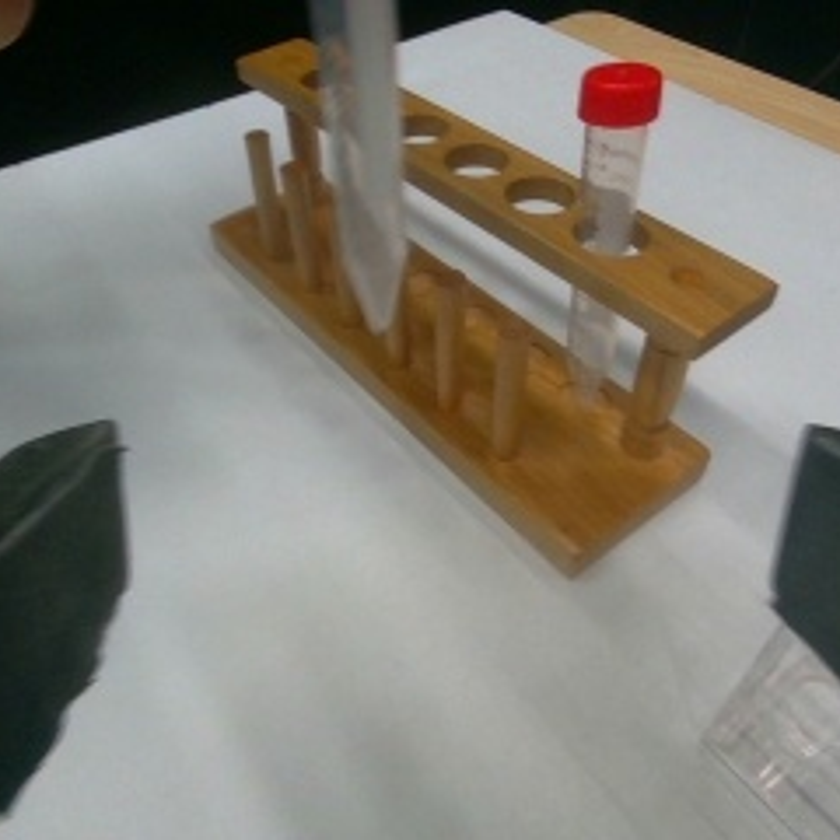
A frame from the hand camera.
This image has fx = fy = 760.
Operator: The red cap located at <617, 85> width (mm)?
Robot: 19 millimetres
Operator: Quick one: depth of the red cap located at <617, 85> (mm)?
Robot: 193 millimetres
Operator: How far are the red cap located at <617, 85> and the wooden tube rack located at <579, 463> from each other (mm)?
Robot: 120 millimetres
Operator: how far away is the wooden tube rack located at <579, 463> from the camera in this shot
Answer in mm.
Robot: 259 millimetres
